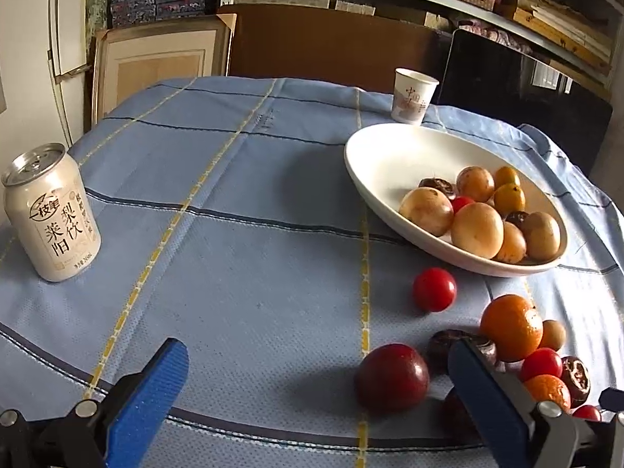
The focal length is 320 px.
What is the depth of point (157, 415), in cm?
8.2
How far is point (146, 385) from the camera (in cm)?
7.9
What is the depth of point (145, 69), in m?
1.04
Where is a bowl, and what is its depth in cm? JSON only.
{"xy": [387, 157], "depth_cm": 35.4}
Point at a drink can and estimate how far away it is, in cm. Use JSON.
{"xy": [46, 201], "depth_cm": 14.8}
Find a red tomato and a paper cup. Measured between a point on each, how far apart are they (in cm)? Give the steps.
Red tomato: pixel (433, 288), depth ≈ 20.5 cm
Paper cup: pixel (413, 86), depth ≈ 43.8 cm
Offset in the image plane ≈ 29.3 cm
Depth offset = 43.8 - 20.5 = 23.3 cm
Straight-line distance = √(offset in the image plane² + depth offset²) = √(29.3² + 23.3²) = 37.4 cm
